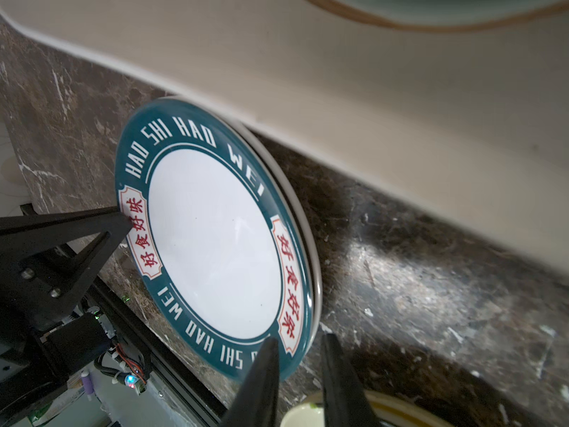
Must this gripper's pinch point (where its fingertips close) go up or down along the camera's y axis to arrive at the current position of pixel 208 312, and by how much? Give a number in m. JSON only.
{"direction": "down", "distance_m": 0.026}

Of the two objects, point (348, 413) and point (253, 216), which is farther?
point (253, 216)

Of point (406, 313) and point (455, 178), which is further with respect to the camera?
point (406, 313)

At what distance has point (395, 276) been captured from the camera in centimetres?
11.3

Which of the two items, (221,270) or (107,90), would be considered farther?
(107,90)

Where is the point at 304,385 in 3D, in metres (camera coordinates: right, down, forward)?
(0.016, 0.121, 0.179)

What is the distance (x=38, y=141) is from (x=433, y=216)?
0.461 meters

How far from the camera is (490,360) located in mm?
100

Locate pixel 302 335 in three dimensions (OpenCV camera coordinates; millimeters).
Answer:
(10, 60, 125)

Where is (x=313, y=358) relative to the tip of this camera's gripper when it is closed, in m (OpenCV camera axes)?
(0.015, 0.043, 0.070)

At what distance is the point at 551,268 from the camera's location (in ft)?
0.259

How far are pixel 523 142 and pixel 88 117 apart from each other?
315 millimetres

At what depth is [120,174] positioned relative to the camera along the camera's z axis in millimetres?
188

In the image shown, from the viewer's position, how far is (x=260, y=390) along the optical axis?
6.7 cm

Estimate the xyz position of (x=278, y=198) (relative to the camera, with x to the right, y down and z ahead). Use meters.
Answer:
(-0.002, -0.006, 0.108)

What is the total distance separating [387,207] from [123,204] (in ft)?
0.661

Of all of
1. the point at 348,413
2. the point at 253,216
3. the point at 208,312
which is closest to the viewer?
the point at 348,413

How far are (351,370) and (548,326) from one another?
0.266 ft

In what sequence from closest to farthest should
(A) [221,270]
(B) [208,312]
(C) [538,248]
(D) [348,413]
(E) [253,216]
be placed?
(D) [348,413], (C) [538,248], (E) [253,216], (A) [221,270], (B) [208,312]

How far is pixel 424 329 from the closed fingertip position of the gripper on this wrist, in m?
0.066

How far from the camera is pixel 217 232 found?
0.163 metres

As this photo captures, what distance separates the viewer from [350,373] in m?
0.071

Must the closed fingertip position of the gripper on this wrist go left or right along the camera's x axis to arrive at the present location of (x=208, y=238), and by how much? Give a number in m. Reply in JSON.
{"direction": "left", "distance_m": 0.058}

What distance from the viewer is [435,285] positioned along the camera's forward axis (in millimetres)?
103

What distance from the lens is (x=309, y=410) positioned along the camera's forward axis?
136mm

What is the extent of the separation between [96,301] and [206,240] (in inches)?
13.03

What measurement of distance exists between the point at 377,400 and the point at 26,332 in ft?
0.761
